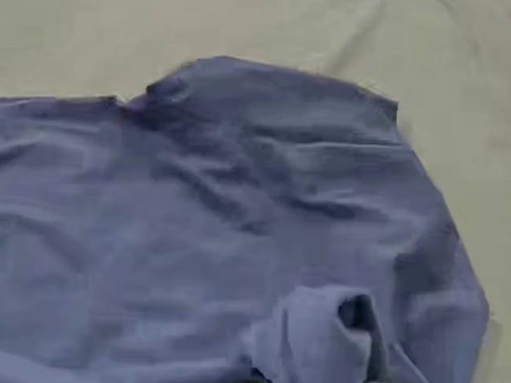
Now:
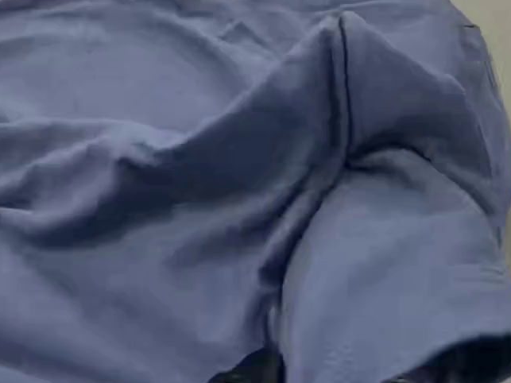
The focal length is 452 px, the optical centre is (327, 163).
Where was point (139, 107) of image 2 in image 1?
[116, 338]
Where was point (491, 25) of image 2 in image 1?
[467, 236]
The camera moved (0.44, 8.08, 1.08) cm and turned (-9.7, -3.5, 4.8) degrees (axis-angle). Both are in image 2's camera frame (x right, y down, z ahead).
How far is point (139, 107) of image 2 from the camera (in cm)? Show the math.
In image 1: (116, 338)
Lens distortion: too large to triangulate
Depth ≈ 19.2 cm
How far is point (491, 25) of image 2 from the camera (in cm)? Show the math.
In image 1: (467, 236)
Lens distortion: too large to triangulate
Depth ≈ 27.2 cm
